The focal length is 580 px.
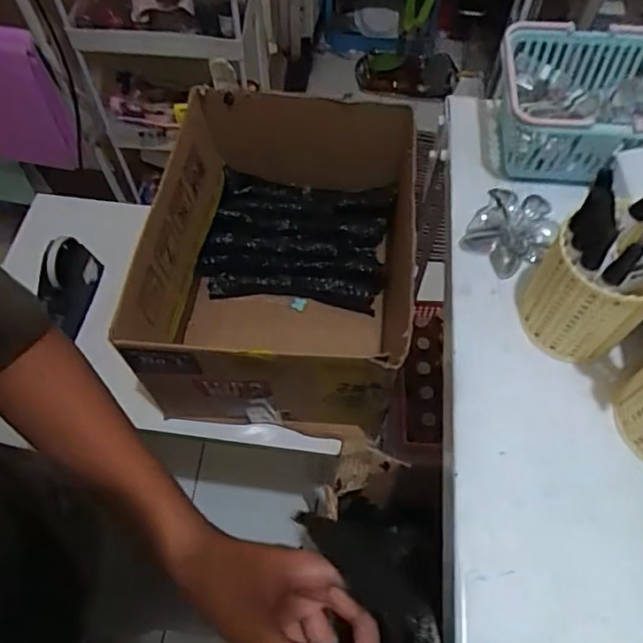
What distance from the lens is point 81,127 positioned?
4.069 feet

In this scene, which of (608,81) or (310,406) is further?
(310,406)

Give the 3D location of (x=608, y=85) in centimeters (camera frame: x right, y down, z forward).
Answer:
(27.8, -22.9, 56.1)

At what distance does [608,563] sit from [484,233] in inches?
10.67

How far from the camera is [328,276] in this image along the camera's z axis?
88.4cm

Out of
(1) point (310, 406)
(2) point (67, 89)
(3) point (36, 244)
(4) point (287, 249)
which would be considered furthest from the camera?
(2) point (67, 89)

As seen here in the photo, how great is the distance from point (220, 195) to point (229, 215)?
1.44 inches

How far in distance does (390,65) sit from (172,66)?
110.0 cm

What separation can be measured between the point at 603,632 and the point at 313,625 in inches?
7.54

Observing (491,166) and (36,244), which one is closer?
(491,166)

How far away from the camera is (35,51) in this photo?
42.15 inches

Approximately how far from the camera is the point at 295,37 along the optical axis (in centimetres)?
194.7

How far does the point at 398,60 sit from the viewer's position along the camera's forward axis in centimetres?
206.6

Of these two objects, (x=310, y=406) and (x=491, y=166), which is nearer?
(x=491, y=166)

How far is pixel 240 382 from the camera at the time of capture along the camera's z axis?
68.8 centimetres

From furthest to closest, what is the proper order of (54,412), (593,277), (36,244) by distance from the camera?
(36,244) > (54,412) > (593,277)

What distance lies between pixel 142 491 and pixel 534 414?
0.297 m

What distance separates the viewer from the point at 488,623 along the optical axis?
37.4 cm

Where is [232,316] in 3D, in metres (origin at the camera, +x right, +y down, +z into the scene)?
(-0.141, -0.008, 0.917)

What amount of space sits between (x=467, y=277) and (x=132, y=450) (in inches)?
12.09

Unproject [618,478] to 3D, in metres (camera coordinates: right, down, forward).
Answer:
(0.215, 0.114, 0.419)

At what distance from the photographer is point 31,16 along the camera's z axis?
102.8 cm

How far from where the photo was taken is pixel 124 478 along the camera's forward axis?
425 millimetres
